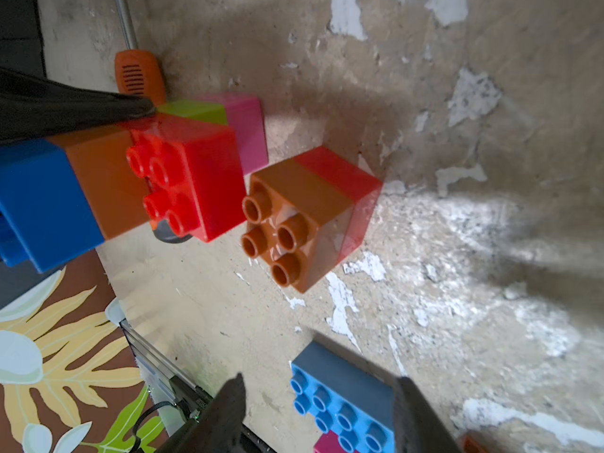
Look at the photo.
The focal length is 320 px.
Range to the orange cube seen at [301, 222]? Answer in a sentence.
Seen from the camera, the orange cube seen at [301, 222] lies at a depth of 9.8 cm.

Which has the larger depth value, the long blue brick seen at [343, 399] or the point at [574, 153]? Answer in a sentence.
Of the long blue brick seen at [343, 399] and the point at [574, 153], the camera is farther from the long blue brick seen at [343, 399].

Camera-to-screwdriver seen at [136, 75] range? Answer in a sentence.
The depth at the screwdriver seen at [136, 75] is 18.0 cm.

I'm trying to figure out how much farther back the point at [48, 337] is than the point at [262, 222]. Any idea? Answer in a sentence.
From the viewpoint, the point at [48, 337] is farther than the point at [262, 222] by approximately 42.0 cm.

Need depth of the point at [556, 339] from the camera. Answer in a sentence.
The distance between the lens and the point at [556, 339] is 9.8 cm.

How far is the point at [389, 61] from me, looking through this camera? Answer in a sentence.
The distance between the camera and the point at [389, 61] comes out to 10.0 cm.

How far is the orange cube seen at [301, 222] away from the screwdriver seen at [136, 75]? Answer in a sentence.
The distance of the orange cube seen at [301, 222] from the screwdriver seen at [136, 75] is about 14.6 cm.

